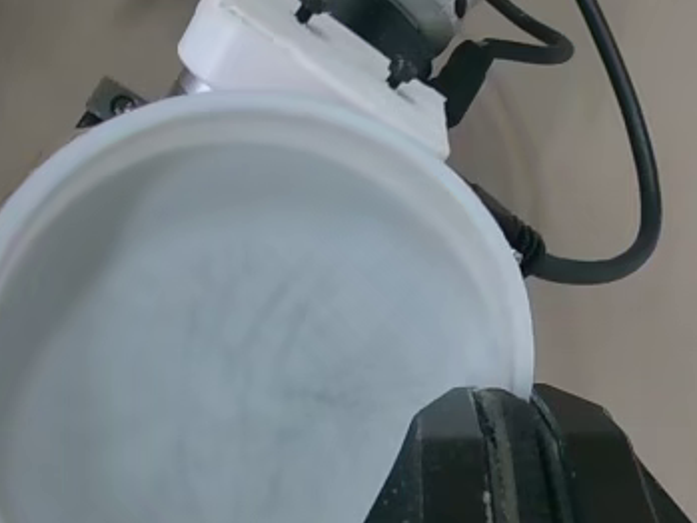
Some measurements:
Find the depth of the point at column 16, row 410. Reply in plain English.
Roughly 0.094 m from the viewpoint.
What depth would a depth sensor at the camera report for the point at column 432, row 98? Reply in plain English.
Depth: 0.165 m.
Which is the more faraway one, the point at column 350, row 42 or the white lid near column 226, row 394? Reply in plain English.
The point at column 350, row 42.
